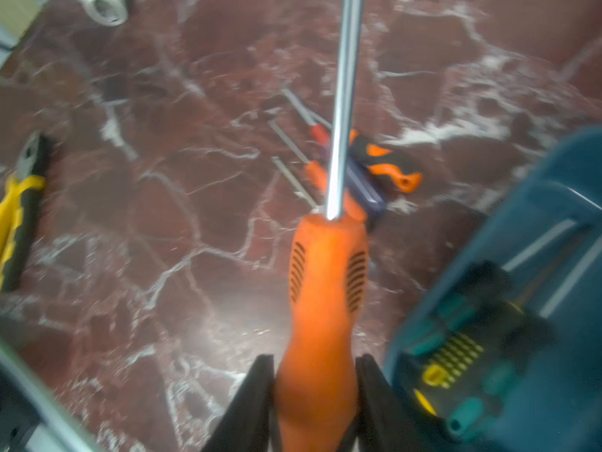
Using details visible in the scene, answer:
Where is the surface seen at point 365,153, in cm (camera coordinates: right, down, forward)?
(6.0, -6.2, 23.1)

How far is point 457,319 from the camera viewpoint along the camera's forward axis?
18.5 cm

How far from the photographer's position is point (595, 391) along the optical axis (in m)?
0.181

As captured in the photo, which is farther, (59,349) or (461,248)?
(59,349)

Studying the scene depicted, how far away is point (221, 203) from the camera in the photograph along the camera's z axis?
27.2cm

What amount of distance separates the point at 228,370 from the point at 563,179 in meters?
0.331

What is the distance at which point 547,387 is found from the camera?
0.619 feet

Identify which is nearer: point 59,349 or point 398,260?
point 398,260

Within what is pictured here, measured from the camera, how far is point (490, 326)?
178mm

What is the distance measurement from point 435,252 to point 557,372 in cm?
12.0

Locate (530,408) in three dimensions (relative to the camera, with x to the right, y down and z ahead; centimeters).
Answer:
(17.8, 13.2, 18.9)

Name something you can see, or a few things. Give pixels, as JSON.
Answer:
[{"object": "orange-handled screwdriver", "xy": [327, 266]}]

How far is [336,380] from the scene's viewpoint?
8.0 cm

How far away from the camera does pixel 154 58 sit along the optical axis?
0.321 metres

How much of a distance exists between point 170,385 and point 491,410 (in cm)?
27.1

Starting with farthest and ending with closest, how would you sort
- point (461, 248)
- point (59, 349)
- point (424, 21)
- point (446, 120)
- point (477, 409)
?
point (59, 349)
point (424, 21)
point (446, 120)
point (461, 248)
point (477, 409)

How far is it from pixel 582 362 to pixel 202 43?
18.53 inches

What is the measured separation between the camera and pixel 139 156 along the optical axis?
30.2 centimetres
